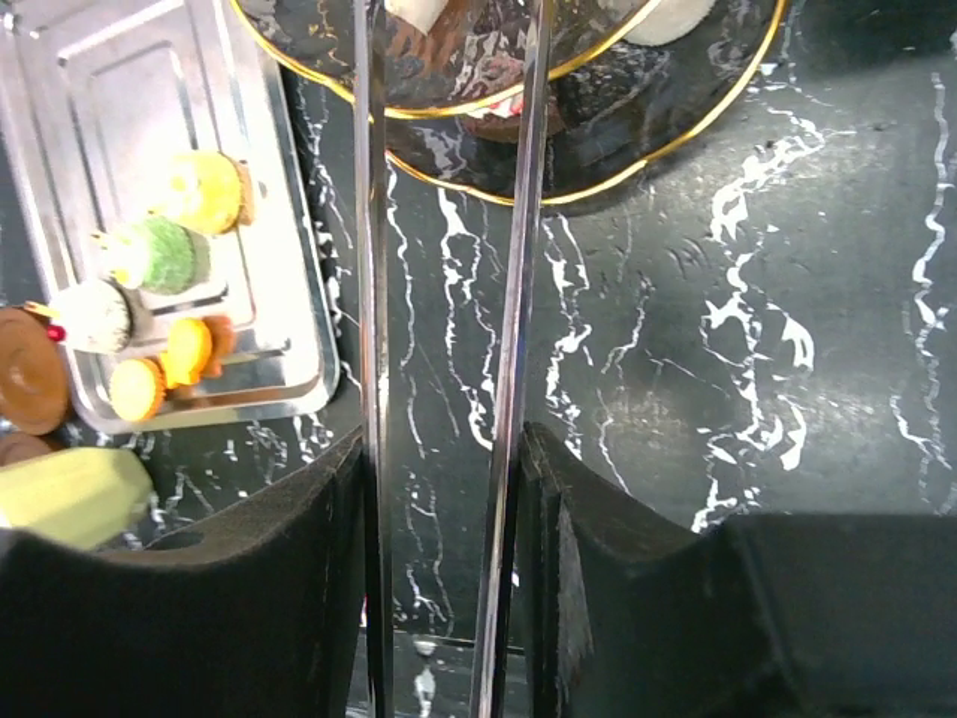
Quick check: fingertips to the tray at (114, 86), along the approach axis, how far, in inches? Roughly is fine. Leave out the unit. 13
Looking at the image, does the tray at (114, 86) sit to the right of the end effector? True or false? False.
